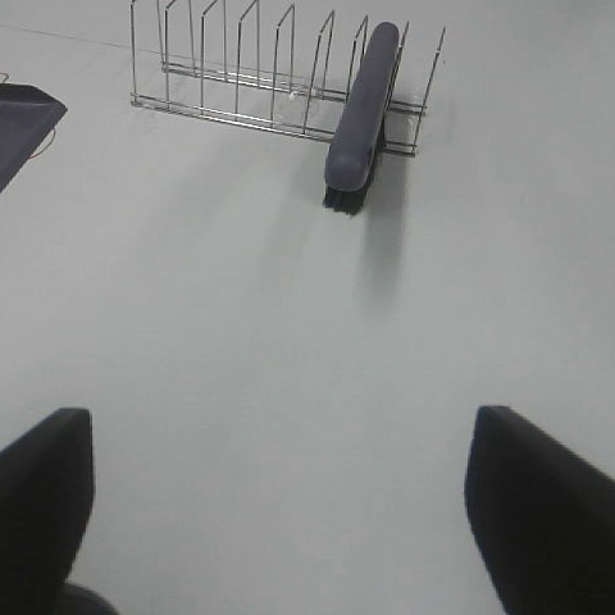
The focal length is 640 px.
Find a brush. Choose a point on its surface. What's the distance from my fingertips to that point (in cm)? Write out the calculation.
Where the fingertips would meet: pixel (282, 451), depth ≈ 12.0 cm
Brush: pixel (364, 108), depth ≈ 47.4 cm
Forward = object depth - fingertip depth = 47.4 - 12.0 = 35.4 cm
Right of the fingertips ≈ 6.1 cm
Down from the fingertips ≈ -16.2 cm
Total distance = √(forward² + right² + down²) = √(35.4² + 6.1² + (-16.2)²) = 39.4 cm
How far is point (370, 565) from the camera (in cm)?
35.7
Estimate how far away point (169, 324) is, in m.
0.47
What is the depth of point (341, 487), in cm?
38.7
